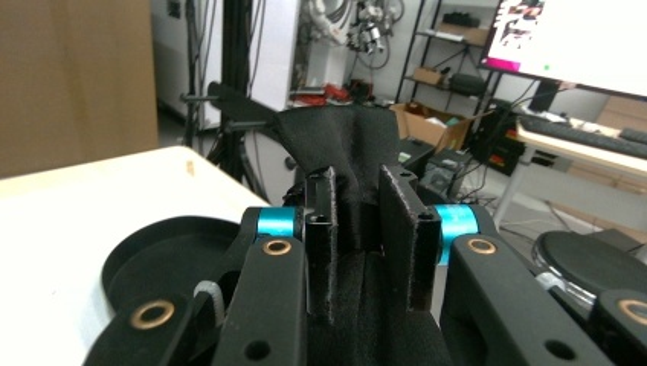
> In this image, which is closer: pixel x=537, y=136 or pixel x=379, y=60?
pixel x=537, y=136
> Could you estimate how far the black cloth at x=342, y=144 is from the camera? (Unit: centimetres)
13.1
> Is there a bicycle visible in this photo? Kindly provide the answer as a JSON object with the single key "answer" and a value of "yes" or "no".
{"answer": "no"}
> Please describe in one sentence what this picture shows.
A black two-jawed gripper with bright blue accents holds a piece of black fabric beside a pale tabletop, in a cluttered workspace with cardboard boxes, shelving and a large lit display.
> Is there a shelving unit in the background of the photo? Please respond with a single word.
Yes
